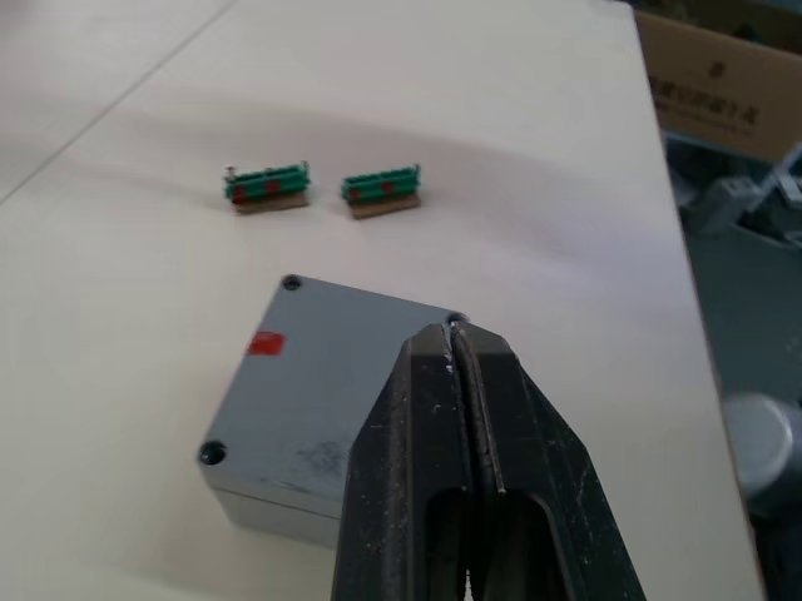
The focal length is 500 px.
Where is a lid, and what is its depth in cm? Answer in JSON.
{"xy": [328, 400], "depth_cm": 15.2}
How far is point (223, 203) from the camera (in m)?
0.280
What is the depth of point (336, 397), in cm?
15.3
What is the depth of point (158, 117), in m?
0.322
